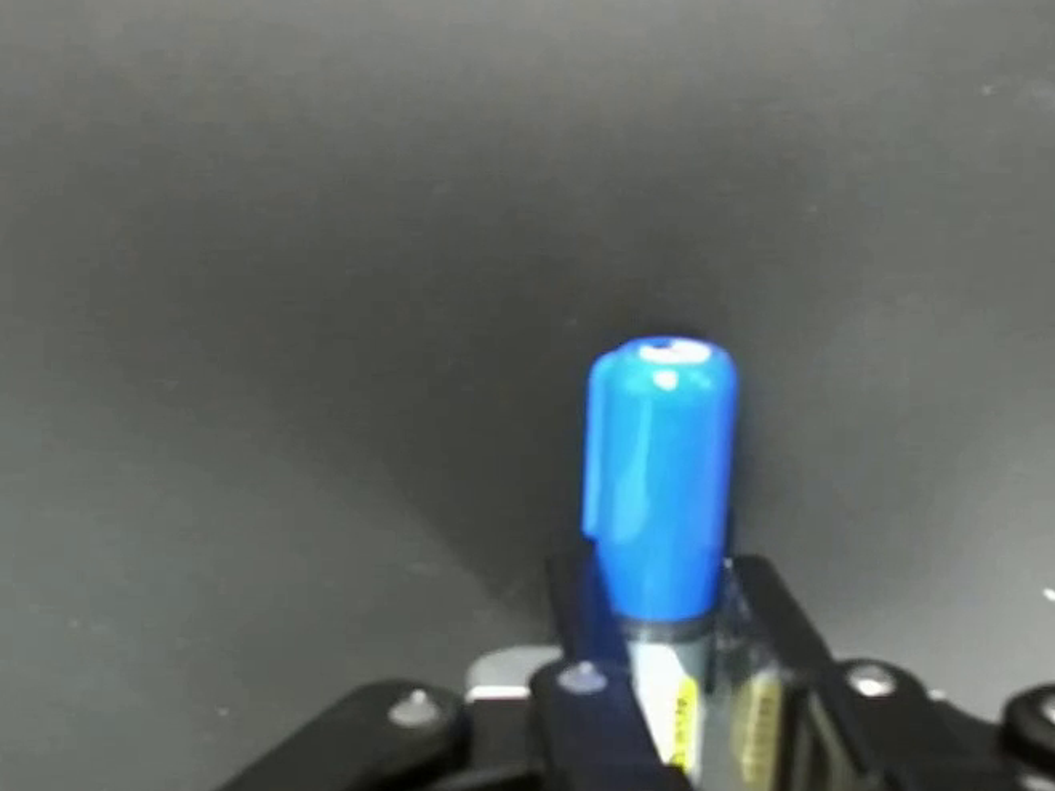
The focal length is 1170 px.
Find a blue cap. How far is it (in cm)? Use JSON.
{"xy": [665, 383], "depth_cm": 15.5}
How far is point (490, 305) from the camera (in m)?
0.167
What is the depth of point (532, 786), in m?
0.120
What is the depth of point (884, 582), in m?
0.179
